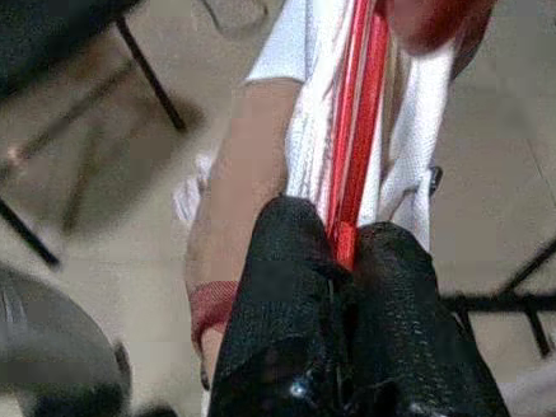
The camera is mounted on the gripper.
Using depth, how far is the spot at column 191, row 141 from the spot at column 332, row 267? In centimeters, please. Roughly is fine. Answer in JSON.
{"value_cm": 110}
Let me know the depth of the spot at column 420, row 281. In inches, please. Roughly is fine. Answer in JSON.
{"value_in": 3}
